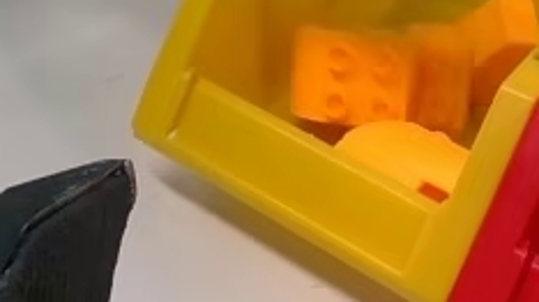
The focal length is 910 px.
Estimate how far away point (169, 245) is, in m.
0.29
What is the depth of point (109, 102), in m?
0.34
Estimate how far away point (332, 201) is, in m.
0.26
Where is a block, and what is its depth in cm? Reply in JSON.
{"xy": [351, 74], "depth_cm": 30.8}
